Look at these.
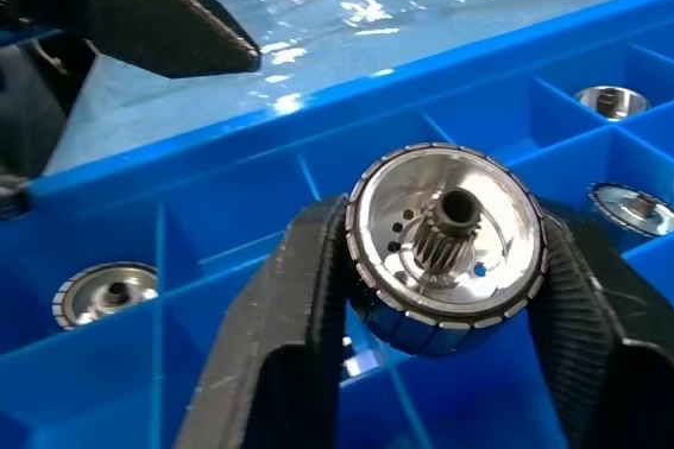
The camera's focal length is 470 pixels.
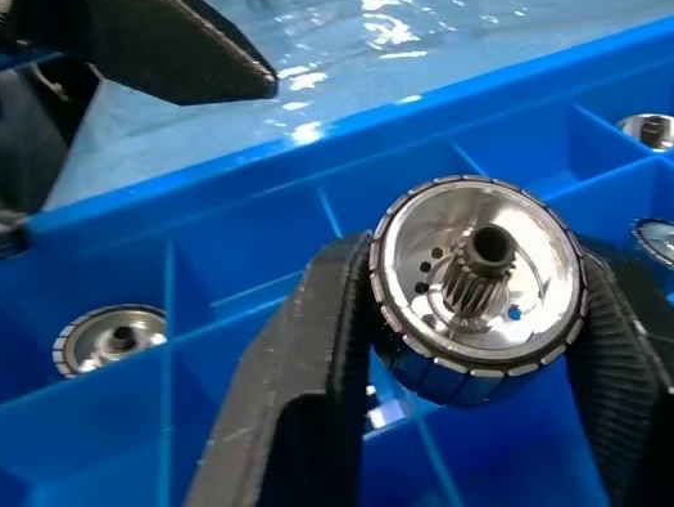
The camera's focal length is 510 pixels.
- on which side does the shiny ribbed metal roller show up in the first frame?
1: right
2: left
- 1
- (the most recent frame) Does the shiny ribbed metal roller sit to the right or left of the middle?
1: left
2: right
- 2
